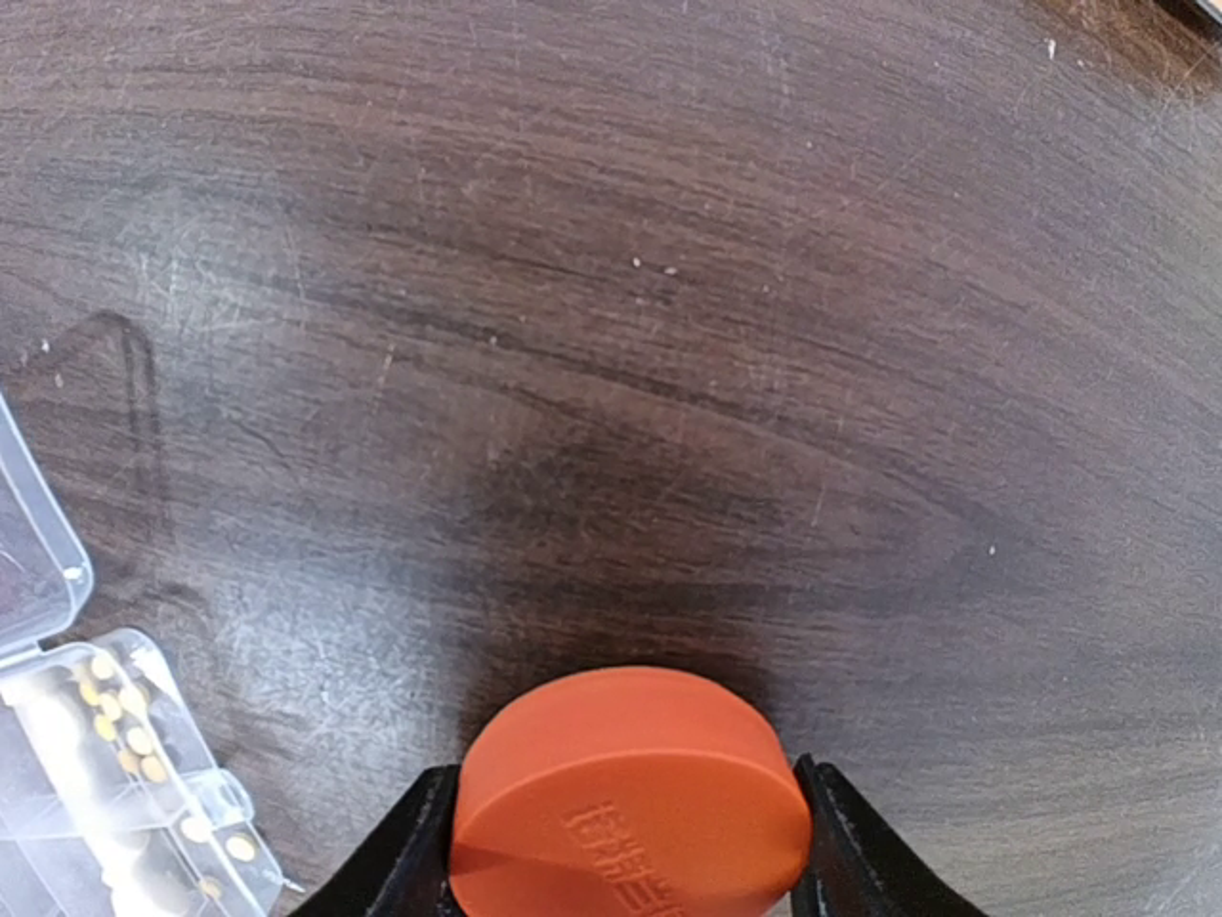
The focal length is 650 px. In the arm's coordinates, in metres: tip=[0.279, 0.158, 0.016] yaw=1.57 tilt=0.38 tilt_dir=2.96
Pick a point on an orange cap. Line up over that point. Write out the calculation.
Orange cap: pixel (625, 791)
Spot straight below the gripper: (630, 801)
Offset right in the picture ≈ -0.002 m
Offset up in the picture ≈ 0.015 m
Picture right, in the arm's axes = (cos(yaw), sin(yaw)) = (cos(1.57), sin(1.57)) = (0.001, 1.000)
Picture up, in the arm's axes = (-sin(yaw), cos(yaw)) = (-1.000, 0.001)
Move = offset right × picture right + offset up × picture up = -0.002 × (0.001, 1.000) + 0.015 × (-1.000, 0.001) = (-0.015, -0.002) m
Goal = tip + move = (0.279, 0.158) + (-0.015, -0.002) = (0.264, 0.156) m
Length of the move = √((-0.015)² + (-0.002)²) = 0.015 m
Already lined up (within 0.02 m)? 0.015 < 0.02, so yes
